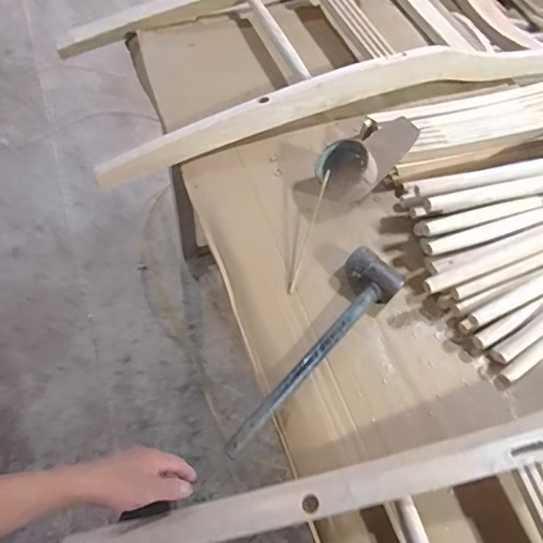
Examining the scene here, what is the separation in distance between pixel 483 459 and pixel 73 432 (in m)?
1.136

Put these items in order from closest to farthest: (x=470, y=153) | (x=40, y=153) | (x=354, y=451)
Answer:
(x=354, y=451)
(x=470, y=153)
(x=40, y=153)

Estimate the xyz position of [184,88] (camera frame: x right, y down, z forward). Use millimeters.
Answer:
(-161, -334, 871)

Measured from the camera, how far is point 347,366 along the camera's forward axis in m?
0.616

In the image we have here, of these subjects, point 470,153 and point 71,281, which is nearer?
point 470,153

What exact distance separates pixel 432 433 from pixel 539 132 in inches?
21.35

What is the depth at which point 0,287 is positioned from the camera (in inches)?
58.41

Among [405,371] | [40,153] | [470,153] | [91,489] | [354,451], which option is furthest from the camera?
[40,153]

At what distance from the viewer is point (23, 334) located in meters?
1.405

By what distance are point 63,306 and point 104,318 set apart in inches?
5.41

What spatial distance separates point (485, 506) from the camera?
558mm

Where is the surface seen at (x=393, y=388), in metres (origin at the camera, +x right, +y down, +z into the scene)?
(0.155, 0.149, 0.607)

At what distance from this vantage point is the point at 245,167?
773mm

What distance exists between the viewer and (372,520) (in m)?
0.524

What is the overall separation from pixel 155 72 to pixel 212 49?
0.389ft

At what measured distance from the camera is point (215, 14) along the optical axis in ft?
3.164

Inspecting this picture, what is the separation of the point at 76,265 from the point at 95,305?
0.160m

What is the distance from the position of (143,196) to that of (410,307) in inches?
47.38

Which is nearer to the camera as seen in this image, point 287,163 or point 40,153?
point 287,163

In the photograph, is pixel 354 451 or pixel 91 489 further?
pixel 354 451

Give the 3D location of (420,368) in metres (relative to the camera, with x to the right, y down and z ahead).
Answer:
(0.195, 0.127, 0.627)

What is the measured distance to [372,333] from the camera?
2.107ft

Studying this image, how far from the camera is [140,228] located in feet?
5.283
